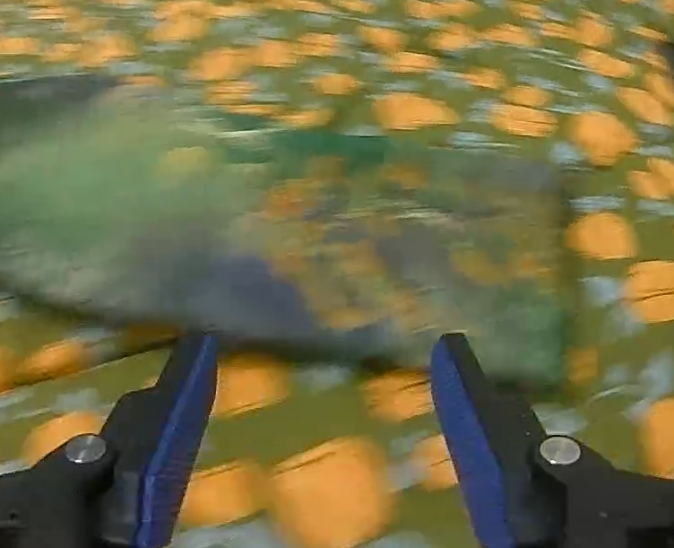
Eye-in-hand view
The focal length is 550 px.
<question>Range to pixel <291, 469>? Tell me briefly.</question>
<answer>From the viewpoint of this photo, pixel <291, 469> is 22.0 centimetres away.</answer>
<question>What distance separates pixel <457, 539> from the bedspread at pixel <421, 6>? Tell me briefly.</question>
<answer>The distance separating pixel <457, 539> and the bedspread at pixel <421, 6> is roughly 45.0 centimetres.</answer>
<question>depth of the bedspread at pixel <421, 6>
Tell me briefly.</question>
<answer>From where the picture was taken, the bedspread at pixel <421, 6> is about 47.2 centimetres away.</answer>
